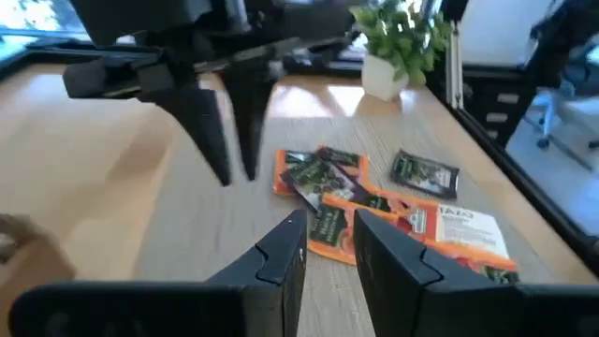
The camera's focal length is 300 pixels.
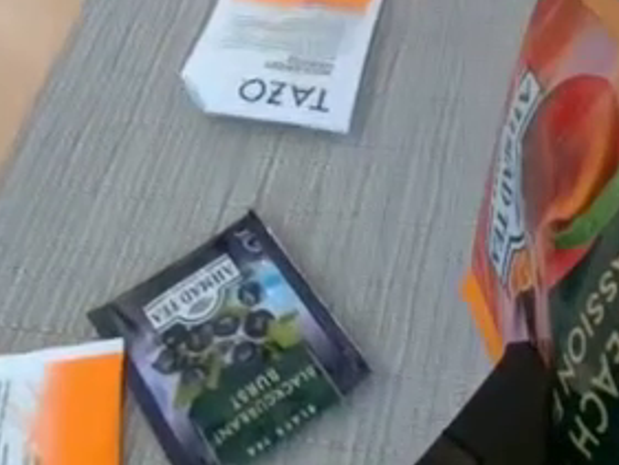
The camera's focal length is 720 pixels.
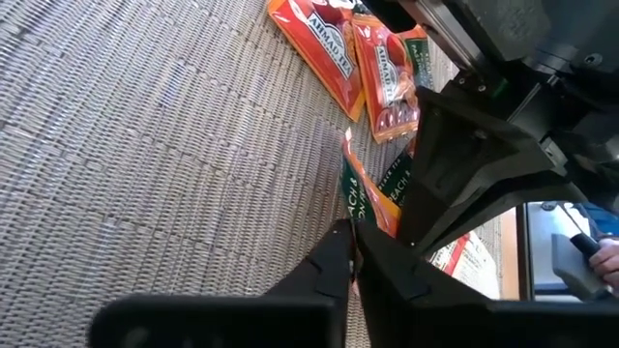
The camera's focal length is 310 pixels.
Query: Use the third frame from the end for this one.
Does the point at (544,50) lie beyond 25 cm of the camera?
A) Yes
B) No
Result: A)
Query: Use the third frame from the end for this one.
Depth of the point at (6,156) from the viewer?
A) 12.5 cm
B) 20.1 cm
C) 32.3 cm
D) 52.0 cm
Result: C)
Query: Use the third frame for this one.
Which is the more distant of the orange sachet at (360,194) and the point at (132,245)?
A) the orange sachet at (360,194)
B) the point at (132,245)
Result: A)
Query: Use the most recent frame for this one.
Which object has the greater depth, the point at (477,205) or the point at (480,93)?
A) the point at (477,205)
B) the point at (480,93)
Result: A)
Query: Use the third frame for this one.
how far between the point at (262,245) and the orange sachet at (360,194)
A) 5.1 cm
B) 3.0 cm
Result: A)
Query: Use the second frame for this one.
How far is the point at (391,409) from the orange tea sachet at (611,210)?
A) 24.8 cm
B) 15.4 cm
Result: B)
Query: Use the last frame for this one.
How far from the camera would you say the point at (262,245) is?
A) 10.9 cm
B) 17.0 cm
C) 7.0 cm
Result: A)
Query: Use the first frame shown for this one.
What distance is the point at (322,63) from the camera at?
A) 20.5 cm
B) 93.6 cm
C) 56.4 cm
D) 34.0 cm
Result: C)
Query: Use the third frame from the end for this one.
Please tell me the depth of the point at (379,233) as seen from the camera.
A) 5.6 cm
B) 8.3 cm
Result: B)
